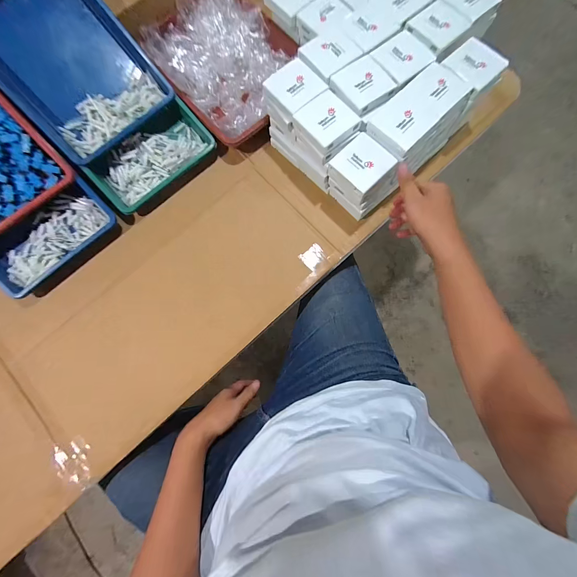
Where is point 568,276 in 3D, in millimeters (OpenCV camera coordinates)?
(1334, -56, 1340)

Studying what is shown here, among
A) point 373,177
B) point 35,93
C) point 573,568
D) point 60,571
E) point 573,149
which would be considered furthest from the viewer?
point 573,149

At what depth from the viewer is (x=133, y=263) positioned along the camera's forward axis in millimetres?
570

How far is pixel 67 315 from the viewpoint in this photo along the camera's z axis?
0.555 metres

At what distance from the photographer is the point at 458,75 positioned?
0.483m

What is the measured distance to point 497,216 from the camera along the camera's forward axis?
1.329 m

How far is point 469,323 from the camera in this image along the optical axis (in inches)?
14.57

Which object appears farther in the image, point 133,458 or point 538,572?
point 133,458

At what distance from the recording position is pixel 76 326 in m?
0.553

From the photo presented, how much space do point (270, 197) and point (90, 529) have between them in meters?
1.571

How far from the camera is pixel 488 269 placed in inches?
54.53

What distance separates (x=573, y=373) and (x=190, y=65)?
195.3 centimetres

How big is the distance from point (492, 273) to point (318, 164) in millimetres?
1296

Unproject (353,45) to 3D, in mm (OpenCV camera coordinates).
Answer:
(117, -434, 502)

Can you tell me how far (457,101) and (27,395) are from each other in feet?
3.023

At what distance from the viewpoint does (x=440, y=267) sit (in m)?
0.392

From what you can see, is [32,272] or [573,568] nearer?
[573,568]

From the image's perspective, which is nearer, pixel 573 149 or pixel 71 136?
pixel 71 136

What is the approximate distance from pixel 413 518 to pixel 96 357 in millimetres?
569

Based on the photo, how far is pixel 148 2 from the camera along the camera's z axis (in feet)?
1.960

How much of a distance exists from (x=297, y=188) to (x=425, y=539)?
55.9 cm

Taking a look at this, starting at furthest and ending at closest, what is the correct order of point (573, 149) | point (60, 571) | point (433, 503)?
point (573, 149) > point (60, 571) > point (433, 503)

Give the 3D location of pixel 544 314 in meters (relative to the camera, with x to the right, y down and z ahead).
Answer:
(1.265, 0.128, 1.392)
